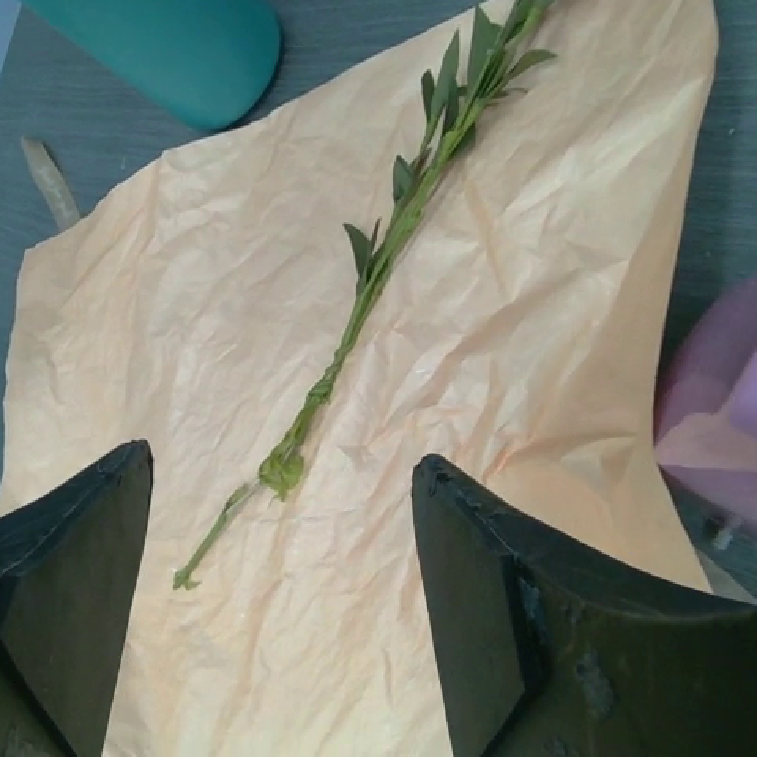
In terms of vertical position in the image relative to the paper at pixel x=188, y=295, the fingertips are further down.
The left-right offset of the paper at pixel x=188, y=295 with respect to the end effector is 7.0 cm to the left.
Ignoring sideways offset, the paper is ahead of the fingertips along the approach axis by 26.3 cm.
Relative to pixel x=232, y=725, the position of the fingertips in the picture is higher.
